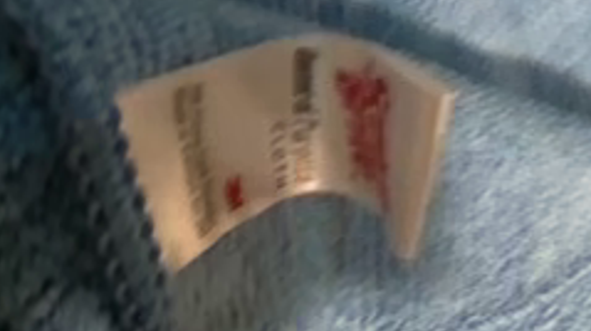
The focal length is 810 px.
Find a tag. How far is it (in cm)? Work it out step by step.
Pixel: (300, 117)
Edges: (135, 158), (443, 142)
Span in pixels = sqrt((443 - 135)^2 + (158 - 142)^2) = 308 px
Actual span: about 3.1 cm
Distance from the camera = focal length * actual span / span in pixels = 810 * 3.1 / 308 = 8.2 cm
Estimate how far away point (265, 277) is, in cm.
9.2
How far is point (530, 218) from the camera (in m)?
0.113
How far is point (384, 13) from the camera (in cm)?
10.7
